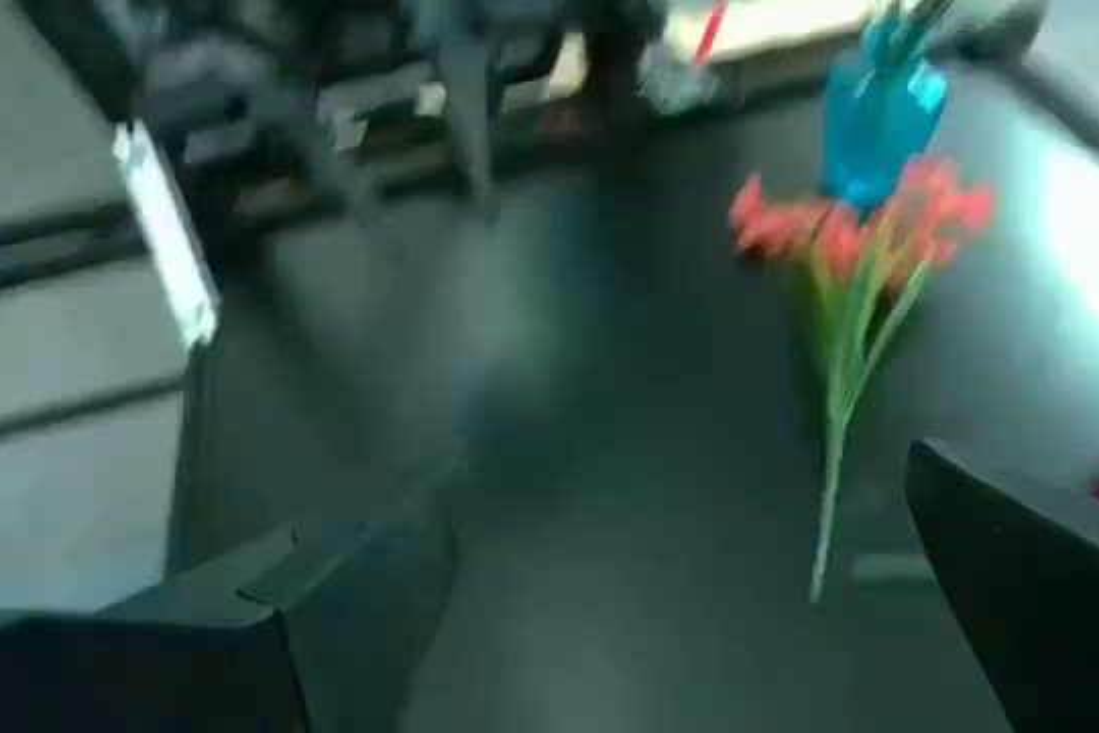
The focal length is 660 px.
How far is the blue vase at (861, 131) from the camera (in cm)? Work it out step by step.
Real span ≈ 11.9 cm
Edge pixels: (823, 184), (915, 57)
Span in pixels = √((915 − 823)² + (184 − 57)²) = 157 px
Distance = focal length × real span / span in pixels = 660 × 11.9 / 157 = 50.0 cm
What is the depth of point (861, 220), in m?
0.52
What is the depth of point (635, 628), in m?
0.35
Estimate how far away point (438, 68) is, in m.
0.31
